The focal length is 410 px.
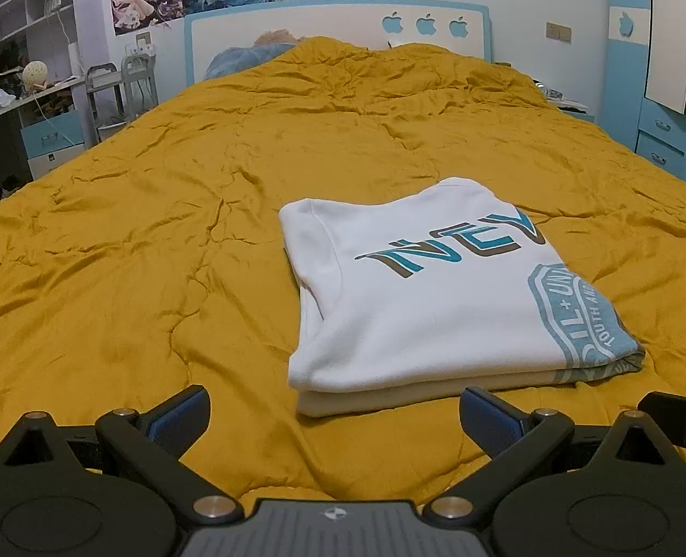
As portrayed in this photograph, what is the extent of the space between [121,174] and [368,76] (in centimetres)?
107.1

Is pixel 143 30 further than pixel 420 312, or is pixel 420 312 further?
pixel 143 30

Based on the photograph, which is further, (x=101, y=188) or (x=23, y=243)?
(x=101, y=188)

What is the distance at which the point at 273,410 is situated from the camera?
0.715 feet

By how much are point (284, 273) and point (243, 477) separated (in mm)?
215

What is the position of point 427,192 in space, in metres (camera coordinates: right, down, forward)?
(0.105, -0.106, 0.483)

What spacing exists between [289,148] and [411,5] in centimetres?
151.2

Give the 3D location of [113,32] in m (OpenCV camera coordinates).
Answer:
(-1.291, -1.419, 1.698)

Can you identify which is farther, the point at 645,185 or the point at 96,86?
the point at 96,86

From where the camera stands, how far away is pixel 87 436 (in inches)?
3.10

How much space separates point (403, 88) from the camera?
51.91 inches

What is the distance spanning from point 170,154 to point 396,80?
0.945m

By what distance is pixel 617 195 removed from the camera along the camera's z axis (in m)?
0.541

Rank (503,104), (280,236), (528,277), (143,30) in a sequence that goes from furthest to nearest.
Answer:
(143,30), (503,104), (280,236), (528,277)

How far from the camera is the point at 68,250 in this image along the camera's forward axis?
442 millimetres

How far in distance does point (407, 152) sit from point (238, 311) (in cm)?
51.7

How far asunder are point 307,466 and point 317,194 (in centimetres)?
43.9

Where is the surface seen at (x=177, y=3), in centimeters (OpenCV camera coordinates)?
(-87.7, -149.5, 165.9)

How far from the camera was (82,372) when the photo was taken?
10.04 inches

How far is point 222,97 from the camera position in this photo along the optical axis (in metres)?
1.196

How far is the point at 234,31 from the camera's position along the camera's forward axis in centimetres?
175.0

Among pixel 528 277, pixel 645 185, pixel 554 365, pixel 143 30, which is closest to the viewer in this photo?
pixel 554 365

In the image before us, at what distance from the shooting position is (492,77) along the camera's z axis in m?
1.423
